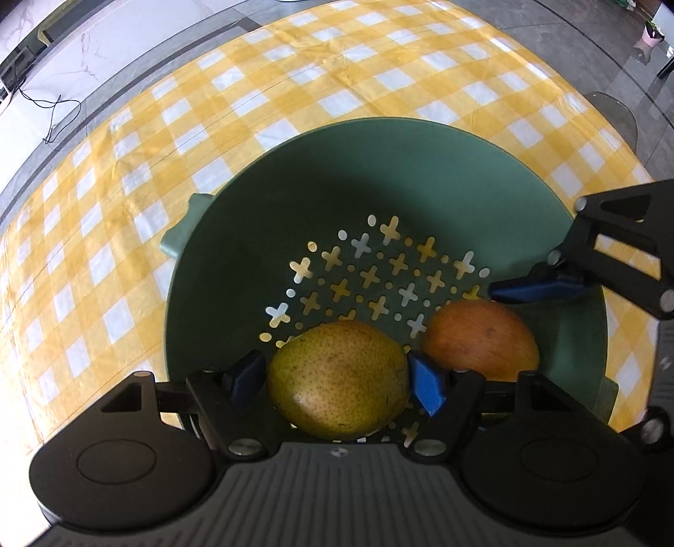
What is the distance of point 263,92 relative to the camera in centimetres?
25.0

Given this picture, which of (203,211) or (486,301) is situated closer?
(203,211)

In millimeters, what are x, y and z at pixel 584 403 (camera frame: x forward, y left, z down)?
(103, -114, 57)

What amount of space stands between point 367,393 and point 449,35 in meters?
0.39

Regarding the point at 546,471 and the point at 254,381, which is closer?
the point at 546,471

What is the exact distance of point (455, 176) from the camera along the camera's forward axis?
0.508 feet

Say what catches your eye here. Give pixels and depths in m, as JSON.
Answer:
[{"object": "yellow-green speckled pear", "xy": [337, 379], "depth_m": 0.122}, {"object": "green colander", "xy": [421, 168], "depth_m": 0.159}]

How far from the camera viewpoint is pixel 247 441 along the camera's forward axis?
0.06m

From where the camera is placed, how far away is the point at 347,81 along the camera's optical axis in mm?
248

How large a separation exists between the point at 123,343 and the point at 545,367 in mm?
283

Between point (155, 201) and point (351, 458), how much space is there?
25.4 cm

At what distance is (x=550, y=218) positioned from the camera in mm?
129

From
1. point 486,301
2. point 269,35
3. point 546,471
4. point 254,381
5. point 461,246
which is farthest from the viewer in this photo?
point 269,35

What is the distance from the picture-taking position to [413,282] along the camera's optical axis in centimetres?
19.9

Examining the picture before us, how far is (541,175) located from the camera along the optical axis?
0.701 feet

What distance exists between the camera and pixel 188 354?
122 mm

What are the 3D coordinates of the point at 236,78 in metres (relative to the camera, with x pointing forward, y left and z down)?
(0.259, 0.103, -0.206)

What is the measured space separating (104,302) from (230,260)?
0.16 m
